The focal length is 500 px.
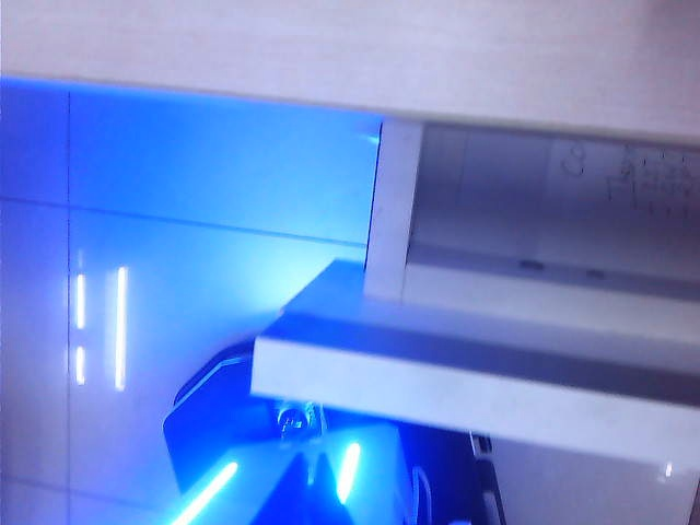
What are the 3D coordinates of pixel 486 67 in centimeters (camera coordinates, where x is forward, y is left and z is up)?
(12.2, -3.2, 4.7)

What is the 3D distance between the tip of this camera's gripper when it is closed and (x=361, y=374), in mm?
75

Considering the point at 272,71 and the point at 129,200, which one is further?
the point at 129,200

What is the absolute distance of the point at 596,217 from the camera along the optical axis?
276mm

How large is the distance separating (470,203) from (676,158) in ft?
0.357

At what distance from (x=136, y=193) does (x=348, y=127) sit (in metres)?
0.403

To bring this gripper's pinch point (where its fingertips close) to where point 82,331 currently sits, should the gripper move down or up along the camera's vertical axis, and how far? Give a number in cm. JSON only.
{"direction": "down", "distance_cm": 9.5}

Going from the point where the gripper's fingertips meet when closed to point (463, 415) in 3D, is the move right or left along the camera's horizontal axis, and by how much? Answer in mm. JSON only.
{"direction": "right", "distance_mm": 45}

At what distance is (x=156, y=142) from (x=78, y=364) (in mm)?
437

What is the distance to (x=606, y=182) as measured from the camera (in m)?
0.272

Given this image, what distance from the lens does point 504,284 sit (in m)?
0.233

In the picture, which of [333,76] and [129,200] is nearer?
[333,76]

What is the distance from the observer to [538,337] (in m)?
0.209

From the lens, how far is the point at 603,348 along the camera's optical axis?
0.673 feet

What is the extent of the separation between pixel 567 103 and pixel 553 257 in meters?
0.175

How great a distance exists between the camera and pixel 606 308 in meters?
0.228

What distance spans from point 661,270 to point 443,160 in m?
0.134

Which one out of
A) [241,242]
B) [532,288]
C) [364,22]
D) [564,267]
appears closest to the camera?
[364,22]

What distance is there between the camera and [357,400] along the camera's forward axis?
171 mm

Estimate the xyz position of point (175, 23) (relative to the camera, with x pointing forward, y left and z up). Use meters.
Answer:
(0.131, 0.047, 0.062)

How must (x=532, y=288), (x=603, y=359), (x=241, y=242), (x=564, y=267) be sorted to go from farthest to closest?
(x=241, y=242), (x=564, y=267), (x=532, y=288), (x=603, y=359)

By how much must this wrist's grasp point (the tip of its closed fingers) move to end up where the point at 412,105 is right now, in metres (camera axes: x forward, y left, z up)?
(0.030, -0.023, 0.077)

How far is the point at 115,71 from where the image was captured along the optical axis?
0.135 meters

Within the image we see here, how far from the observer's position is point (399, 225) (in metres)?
0.229

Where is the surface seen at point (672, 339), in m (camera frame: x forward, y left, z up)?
(0.223, -0.141, -0.035)
